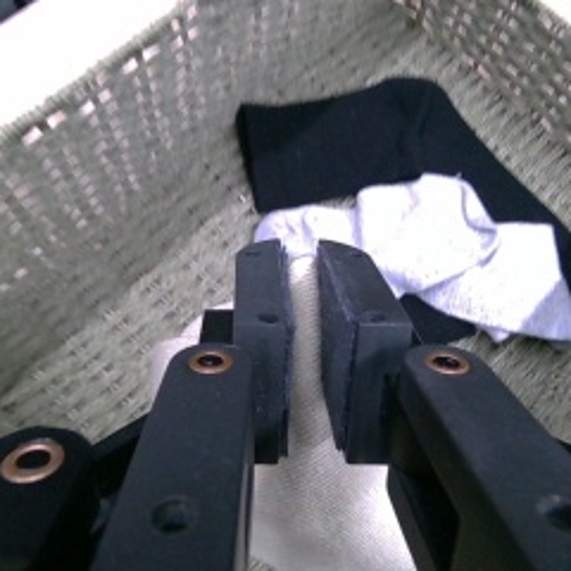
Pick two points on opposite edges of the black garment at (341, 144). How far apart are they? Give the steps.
Real size ≈ 19.8 cm
Edges: (236, 117), (533, 195)
Size in the image = √((533 − 236)² + (195 − 117)²) = 307 px
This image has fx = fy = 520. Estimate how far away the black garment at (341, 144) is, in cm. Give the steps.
Depth = focal length × real size ÷ size in the image = 520 × 19.8 ÷ 307 = 33.5 cm
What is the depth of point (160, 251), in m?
0.313
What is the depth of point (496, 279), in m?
0.291
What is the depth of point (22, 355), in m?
0.289
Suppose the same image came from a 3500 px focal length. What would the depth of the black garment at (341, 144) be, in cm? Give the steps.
Depth = focal length × real size ÷ size in the image = 3500 × 19.8 ÷ 307 = 225.7 cm
